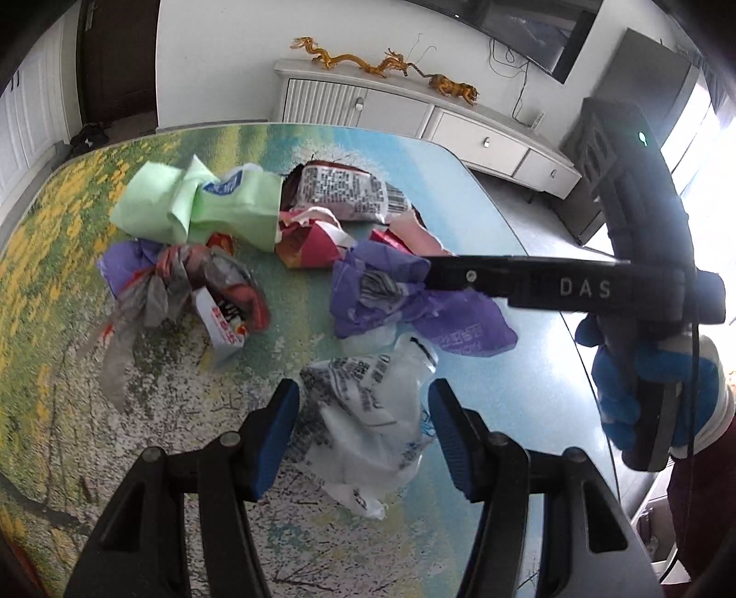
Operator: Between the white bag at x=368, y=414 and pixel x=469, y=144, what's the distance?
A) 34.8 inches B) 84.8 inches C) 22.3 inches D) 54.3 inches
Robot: D
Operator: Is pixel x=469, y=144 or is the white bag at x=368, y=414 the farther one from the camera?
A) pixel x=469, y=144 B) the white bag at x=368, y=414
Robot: A
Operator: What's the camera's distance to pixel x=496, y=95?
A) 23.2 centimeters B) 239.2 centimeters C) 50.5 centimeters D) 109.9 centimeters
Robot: D
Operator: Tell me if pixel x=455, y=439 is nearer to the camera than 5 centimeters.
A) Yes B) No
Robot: B
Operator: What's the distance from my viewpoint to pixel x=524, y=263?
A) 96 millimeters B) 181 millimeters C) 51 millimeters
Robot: A
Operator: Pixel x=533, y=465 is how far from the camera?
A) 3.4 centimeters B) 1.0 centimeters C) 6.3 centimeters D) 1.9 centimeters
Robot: C
